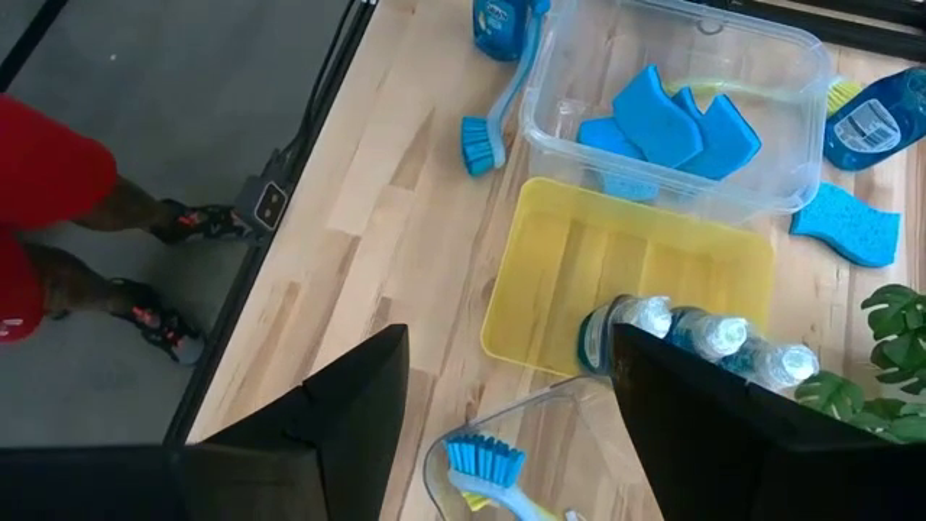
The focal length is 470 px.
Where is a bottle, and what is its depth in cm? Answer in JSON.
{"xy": [876, 125], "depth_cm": 48.9}
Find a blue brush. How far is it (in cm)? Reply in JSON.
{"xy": [481, 129], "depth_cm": 53.3}
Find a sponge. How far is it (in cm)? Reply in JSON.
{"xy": [857, 229], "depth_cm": 50.9}
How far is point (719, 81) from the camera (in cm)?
55.8
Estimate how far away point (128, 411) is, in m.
1.270
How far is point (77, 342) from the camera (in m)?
1.328
